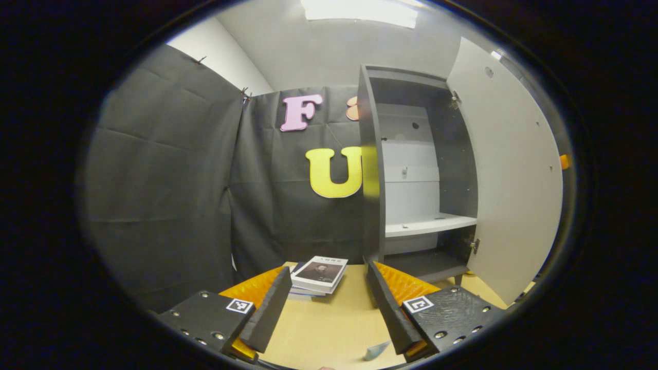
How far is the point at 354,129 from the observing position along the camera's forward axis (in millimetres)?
958

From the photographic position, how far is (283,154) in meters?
0.967

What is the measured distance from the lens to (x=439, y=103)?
21.72 inches

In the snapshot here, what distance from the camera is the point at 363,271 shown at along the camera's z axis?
0.744m

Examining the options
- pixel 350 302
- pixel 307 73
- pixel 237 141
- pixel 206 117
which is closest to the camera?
pixel 350 302

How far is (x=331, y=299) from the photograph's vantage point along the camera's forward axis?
50.0cm

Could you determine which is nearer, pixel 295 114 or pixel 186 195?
pixel 186 195

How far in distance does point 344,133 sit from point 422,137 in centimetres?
46.8

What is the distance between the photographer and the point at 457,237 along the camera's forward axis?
48.5cm

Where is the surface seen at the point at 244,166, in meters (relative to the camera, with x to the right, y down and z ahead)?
(-0.526, -0.148, 0.938)

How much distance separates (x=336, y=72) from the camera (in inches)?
71.90

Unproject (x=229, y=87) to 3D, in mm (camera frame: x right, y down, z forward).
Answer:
(-726, -846, 833)

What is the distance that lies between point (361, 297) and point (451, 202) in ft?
1.949

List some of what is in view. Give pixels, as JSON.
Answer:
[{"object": "open cabinet door", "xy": [508, 169]}]

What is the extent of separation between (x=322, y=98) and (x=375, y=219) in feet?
3.266

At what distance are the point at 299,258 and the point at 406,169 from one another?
806 mm

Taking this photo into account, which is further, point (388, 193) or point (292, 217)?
point (292, 217)

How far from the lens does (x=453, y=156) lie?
0.544 meters
